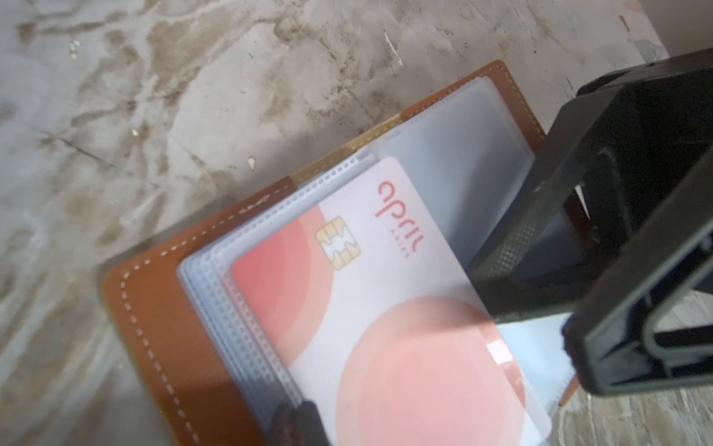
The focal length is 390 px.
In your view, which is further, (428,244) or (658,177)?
(658,177)

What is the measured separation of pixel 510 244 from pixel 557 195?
2.1 cm

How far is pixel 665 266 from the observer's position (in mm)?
86

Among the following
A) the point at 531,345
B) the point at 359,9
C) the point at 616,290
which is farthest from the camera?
the point at 359,9

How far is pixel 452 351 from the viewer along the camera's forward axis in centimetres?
11.3

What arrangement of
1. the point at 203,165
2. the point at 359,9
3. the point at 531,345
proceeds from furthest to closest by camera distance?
the point at 359,9 → the point at 531,345 → the point at 203,165

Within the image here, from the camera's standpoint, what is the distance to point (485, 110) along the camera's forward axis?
146mm

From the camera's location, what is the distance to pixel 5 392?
70 millimetres

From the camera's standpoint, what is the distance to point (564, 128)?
13.7 centimetres

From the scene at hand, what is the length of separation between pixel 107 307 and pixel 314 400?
5.4 cm

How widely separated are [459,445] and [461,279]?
0.040m

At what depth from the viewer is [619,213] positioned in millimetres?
138

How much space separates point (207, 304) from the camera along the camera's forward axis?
0.305ft

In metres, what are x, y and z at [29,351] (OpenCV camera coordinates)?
(-0.069, 0.025, 0.074)

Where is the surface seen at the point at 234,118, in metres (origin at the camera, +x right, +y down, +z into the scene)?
(-0.041, -0.032, 0.125)

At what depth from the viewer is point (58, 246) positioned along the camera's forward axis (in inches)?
3.24

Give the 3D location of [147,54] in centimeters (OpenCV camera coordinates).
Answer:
(-6.5, -4.9, 11.1)

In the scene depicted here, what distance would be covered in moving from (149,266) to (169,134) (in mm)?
39

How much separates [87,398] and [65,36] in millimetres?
90

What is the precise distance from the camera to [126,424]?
0.082 meters

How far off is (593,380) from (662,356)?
0.047ft

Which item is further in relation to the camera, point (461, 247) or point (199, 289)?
point (461, 247)

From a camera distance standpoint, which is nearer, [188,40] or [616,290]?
[616,290]
